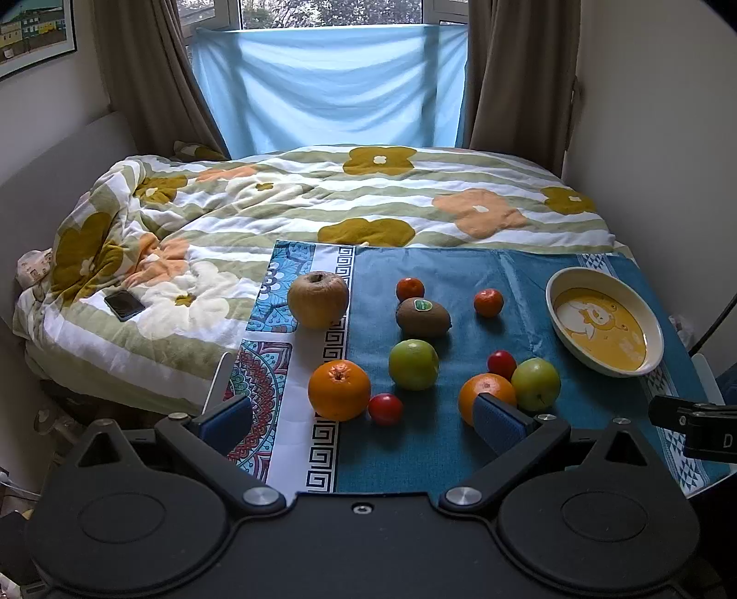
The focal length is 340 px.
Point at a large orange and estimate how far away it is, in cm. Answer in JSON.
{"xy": [339, 390], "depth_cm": 31.2}
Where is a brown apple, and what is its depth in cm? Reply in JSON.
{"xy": [318, 294], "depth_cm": 38.2}
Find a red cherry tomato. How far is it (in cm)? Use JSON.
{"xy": [385, 406], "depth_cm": 32.2}
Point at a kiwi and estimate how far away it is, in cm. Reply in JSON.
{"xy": [420, 317], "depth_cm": 38.9}
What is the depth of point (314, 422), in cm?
33.6
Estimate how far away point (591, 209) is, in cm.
96.9
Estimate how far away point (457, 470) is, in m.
0.295
